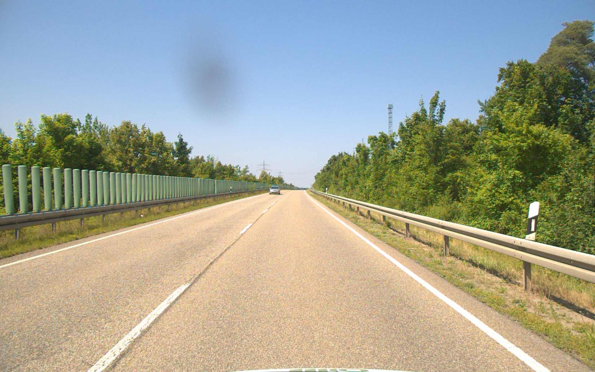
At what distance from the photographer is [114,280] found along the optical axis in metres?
7.99

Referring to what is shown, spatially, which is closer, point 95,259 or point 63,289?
point 63,289

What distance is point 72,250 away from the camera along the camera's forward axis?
11.4 meters

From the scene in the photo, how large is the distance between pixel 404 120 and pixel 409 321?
32358mm

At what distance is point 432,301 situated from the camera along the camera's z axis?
6.74 meters

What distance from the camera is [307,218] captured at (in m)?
23.6

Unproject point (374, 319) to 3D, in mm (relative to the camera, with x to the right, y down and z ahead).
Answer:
(833, 1503, 5766)

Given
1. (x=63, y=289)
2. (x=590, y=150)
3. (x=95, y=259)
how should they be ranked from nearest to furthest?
(x=63, y=289) < (x=95, y=259) < (x=590, y=150)

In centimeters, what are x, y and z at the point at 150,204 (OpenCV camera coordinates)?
(-723, 98, 2385)

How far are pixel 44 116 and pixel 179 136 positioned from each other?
29.0m

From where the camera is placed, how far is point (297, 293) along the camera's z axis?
7.12 meters

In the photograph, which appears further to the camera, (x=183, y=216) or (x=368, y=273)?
(x=183, y=216)

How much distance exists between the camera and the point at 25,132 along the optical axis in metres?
25.0

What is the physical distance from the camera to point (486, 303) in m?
6.76

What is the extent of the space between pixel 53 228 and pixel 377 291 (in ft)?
37.1

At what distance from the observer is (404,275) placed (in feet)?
28.4

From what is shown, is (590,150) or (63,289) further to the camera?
(590,150)

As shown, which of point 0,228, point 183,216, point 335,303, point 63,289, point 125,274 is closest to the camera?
point 335,303

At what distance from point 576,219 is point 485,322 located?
782cm

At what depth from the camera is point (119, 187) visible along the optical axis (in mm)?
20577

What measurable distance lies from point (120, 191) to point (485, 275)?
15.8m

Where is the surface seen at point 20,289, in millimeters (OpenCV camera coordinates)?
(-4088, 1473, 7252)

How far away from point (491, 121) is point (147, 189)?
16.1 meters
